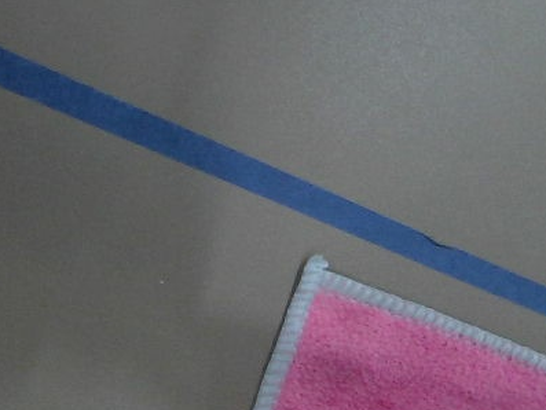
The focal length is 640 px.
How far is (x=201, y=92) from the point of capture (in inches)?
7.73

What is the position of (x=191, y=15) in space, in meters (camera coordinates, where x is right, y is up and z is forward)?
(-0.025, 0.059, 0.196)

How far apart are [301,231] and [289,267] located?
1.2cm

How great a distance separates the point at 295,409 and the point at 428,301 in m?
0.06

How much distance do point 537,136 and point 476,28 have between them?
0.154 ft

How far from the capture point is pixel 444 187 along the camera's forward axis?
227mm

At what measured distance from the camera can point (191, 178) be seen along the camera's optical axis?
195mm

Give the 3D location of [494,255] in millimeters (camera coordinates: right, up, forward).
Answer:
(80, -18, 234)

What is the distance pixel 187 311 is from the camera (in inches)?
7.60

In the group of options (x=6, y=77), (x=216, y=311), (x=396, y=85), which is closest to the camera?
(x=6, y=77)

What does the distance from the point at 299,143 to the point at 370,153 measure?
1.04 inches

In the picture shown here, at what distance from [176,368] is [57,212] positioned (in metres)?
0.06

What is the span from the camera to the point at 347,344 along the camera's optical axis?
20.6 centimetres

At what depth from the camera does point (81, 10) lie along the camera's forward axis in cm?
18.4

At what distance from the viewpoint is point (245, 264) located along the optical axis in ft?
0.66

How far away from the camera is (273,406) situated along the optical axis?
0.657 ft

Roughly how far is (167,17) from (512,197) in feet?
0.46

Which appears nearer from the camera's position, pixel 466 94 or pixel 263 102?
pixel 263 102

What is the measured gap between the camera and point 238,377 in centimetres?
19.8

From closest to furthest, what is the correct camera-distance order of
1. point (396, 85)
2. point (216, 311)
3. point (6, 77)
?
1. point (6, 77)
2. point (216, 311)
3. point (396, 85)

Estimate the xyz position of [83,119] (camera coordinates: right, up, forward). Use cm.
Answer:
(-5.5, 2.5, 18.3)
